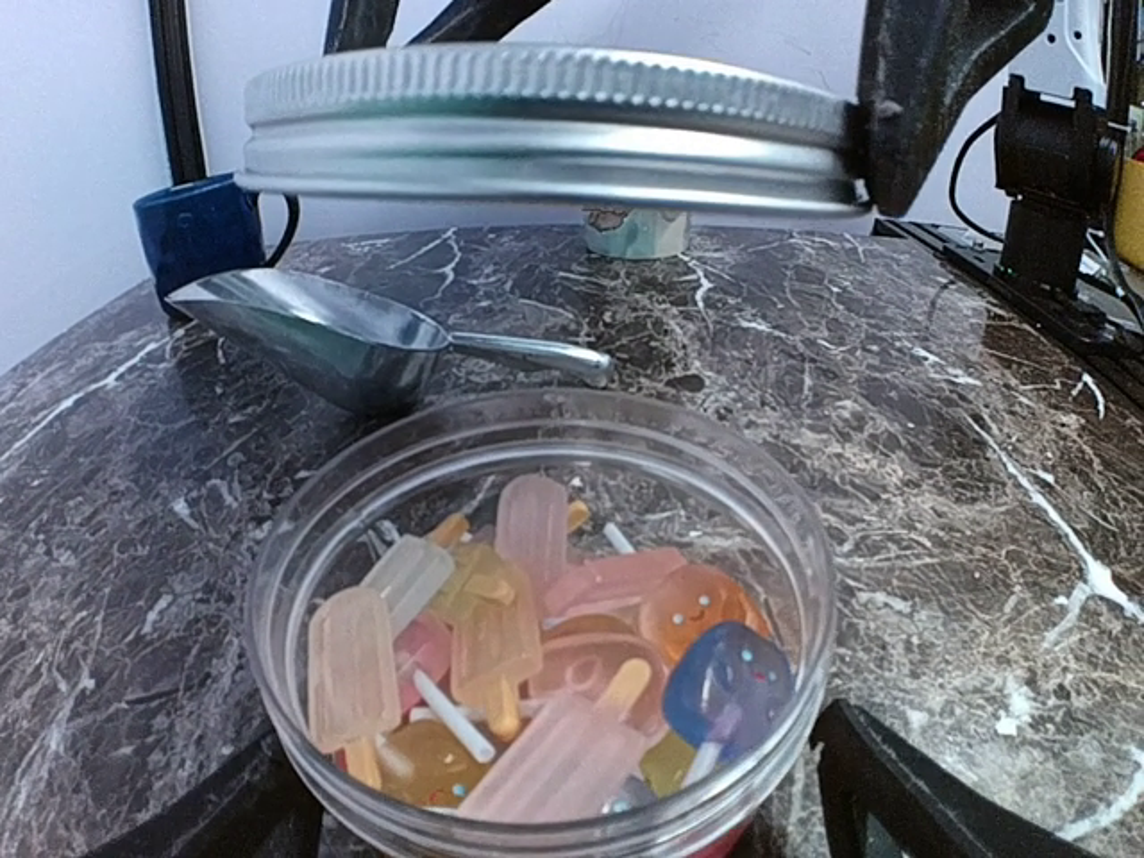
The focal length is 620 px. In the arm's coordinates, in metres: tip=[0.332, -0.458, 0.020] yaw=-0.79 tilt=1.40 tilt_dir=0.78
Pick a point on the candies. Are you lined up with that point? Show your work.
Candies: pixel (538, 626)
Going straight down, the gripper lands at: (573, 757)
Gap right in the picture ≈ -0.005 m
Gap up in the picture ≈ 0.015 m
Picture right, in the arm's axes = (cos(yaw), sin(yaw)) = (cos(-0.79), sin(-0.79)) = (0.704, -0.710)
Picture up, in the arm's axes = (-sin(yaw), cos(yaw)) = (0.710, 0.704)
Move = gap right × picture right + gap up × picture up = -0.005 × (0.704, -0.710) + 0.015 × (0.710, 0.704) = (0.007, 0.014) m
New position = tip + move = (0.332, -0.458) + (0.007, 0.014) = (0.339, -0.444) m
Distance to move = √(0.007² + 0.014²) = 0.016 m
Lined up (within 0.02 m)? 0.016 < 0.02, so yes
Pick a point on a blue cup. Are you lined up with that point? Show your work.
Blue cup: pixel (199, 235)
Going straight down, the gripper lands at: (573, 757)
Gap right in the picture ≈ -0.233 m
Gap up in the picture ≈ 0.301 m
Picture right, in the arm's axes = (cos(yaw), sin(yaw)) = (cos(-0.79), sin(-0.79)) = (0.704, -0.710)
Picture up, in the arm's axes = (-sin(yaw), cos(yaw)) = (0.710, 0.704)
Move = gap right × picture right + gap up × picture up = -0.233 × (0.704, -0.710) + 0.301 × (0.710, 0.704) = (0.050, 0.377) m
New position = tip + move = (0.332, -0.458) + (0.050, 0.377) = (0.382, -0.081) m
Distance to move = √(0.050² + 0.377²) = 0.380 m
Lined up (within 0.02 m)? 0.380 ≥ 0.02, so no
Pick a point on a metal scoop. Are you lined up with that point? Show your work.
Metal scoop: pixel (331, 342)
Going straight down, the gripper lands at: (573, 757)
Gap right in the picture ≈ -0.082 m
Gap up in the picture ≈ 0.140 m
Picture right, in the arm's axes = (cos(yaw), sin(yaw)) = (cos(-0.79), sin(-0.79)) = (0.704, -0.710)
Picture up, in the arm's axes = (-sin(yaw), cos(yaw)) = (0.710, 0.704)
Move = gap right × picture right + gap up × picture up = -0.082 × (0.704, -0.710) + 0.140 × (0.710, 0.704) = (0.042, 0.157) m
New position = tip + move = (0.332, -0.458) + (0.042, 0.157) = (0.374, -0.301) m
Distance to move = √(0.042² + 0.157²) = 0.163 m
Lined up (within 0.02 m)? 0.163 ≥ 0.02, so no
